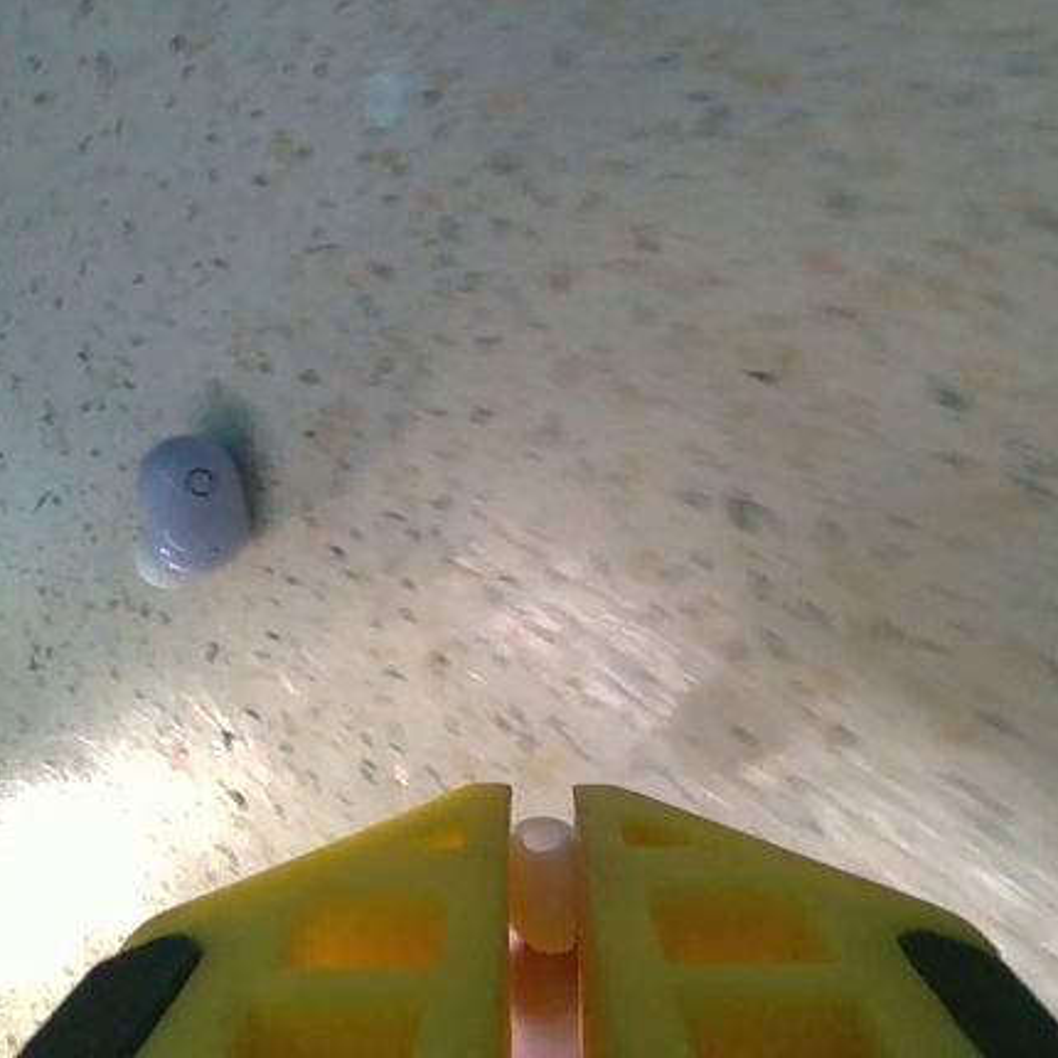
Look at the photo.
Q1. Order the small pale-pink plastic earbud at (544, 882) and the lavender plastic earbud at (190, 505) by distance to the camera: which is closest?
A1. small pale-pink plastic earbud

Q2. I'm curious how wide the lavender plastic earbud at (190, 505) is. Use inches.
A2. 0.6

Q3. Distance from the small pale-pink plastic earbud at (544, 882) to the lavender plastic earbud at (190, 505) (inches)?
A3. 3.3

